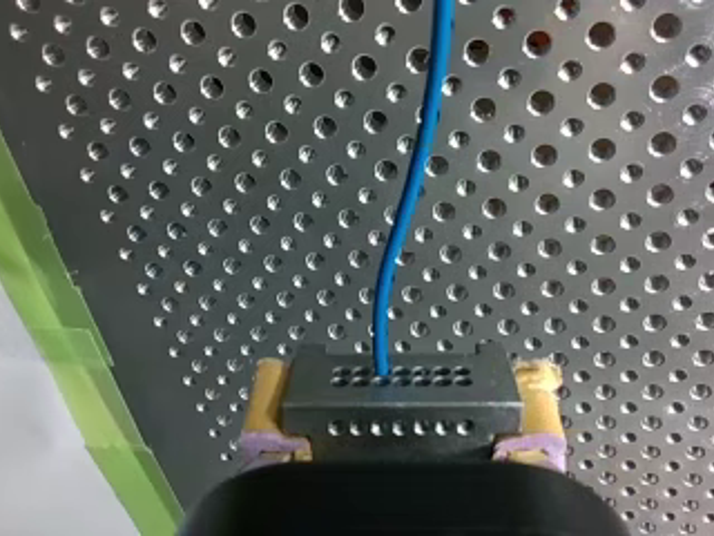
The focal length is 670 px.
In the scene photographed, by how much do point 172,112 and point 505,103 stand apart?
5.04 inches

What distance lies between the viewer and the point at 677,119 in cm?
22.6

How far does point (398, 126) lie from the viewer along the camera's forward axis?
25.1 centimetres

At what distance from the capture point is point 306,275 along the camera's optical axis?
0.30m

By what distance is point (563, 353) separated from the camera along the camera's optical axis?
0.966 ft

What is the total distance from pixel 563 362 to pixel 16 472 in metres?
0.36

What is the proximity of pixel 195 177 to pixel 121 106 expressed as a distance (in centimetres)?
3.8

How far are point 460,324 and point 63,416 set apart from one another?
24.8 cm

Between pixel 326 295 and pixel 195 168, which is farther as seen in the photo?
pixel 326 295

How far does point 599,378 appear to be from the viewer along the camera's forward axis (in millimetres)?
297

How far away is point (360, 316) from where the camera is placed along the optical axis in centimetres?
30.8

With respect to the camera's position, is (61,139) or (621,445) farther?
(621,445)

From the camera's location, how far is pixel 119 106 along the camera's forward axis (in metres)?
0.27

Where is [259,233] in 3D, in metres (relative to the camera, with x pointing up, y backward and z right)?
(0.015, -0.293, -0.042)

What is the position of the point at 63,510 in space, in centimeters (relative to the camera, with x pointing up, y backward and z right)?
(-16.6, -46.9, -20.0)

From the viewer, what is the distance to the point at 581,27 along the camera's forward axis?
21.7 centimetres

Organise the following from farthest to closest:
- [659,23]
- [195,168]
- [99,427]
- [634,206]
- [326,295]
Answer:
[99,427]
[326,295]
[195,168]
[634,206]
[659,23]
